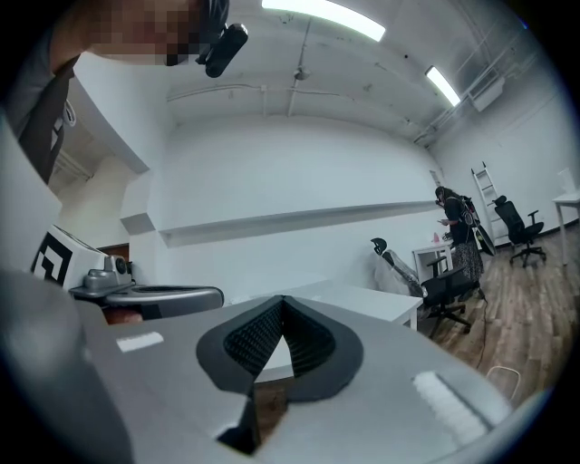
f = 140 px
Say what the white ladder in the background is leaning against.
The ladder is leaning against the white wall.
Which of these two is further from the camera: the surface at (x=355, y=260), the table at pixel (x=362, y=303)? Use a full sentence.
Of the surface at (x=355, y=260) and the table at pixel (x=362, y=303), the one farther from the camera is the surface at (x=355, y=260).
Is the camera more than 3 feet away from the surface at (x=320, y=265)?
yep
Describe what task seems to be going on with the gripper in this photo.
The gripper is held above the floor near a white table with nothing clearly grasped, so no specific task is evident.
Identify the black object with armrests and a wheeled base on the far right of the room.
It is a black office chair.
